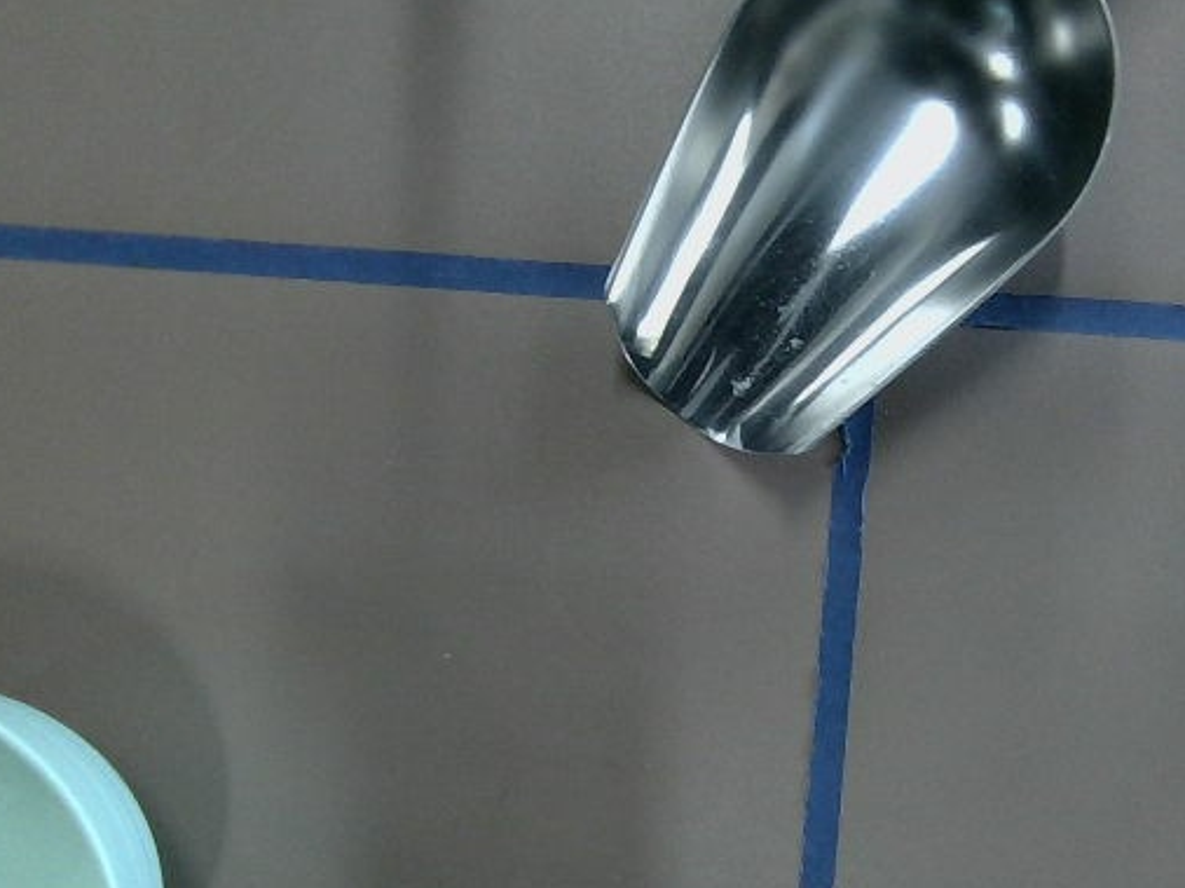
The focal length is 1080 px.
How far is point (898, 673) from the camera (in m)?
0.31
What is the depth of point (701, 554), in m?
0.31
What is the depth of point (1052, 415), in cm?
30.6
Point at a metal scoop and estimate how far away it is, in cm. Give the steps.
Position in the image: (893, 132)
Opposite edges: (697, 99), (1021, 261)
Span in pixels = √((1021 - 697)² + (261 - 99)²) = 362 px
True span ≈ 9.3 cm
Depth = focal length × true span / span in pixels = 1080 × 9.3 / 362 = 27.7 cm
